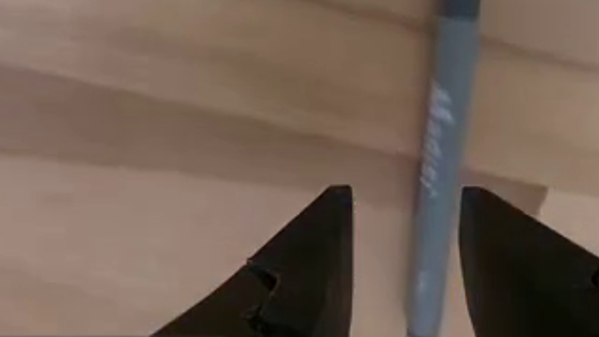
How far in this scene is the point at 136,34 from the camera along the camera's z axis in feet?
0.392

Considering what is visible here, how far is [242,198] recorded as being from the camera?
13.5cm

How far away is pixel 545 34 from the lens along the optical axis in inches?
4.52

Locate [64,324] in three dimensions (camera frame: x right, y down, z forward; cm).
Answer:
(-5.4, 3.6, 15.2)

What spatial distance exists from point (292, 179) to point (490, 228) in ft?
0.176

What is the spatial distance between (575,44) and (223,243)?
0.086 metres

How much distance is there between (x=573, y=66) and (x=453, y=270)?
0.175ft

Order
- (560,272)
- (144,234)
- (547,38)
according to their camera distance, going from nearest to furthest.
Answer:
(560,272) → (547,38) → (144,234)

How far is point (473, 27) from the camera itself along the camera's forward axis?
0.369 feet

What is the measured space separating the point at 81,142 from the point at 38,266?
34mm

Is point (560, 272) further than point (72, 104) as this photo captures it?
No

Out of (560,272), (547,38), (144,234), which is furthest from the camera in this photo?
(144,234)

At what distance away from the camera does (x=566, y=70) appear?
0.387 feet

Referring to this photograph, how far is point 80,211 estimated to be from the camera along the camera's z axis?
0.453 feet

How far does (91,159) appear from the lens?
0.433 ft

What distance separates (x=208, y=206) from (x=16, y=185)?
0.133ft

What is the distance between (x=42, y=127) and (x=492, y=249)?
0.093 m

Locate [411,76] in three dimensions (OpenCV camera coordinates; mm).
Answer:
(23, -19, 120)

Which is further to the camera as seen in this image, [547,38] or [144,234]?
[144,234]

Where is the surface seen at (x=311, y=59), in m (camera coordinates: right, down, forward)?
(0.003, -0.022, 0.120)

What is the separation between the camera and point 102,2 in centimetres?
11.7

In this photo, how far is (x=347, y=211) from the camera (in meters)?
0.095
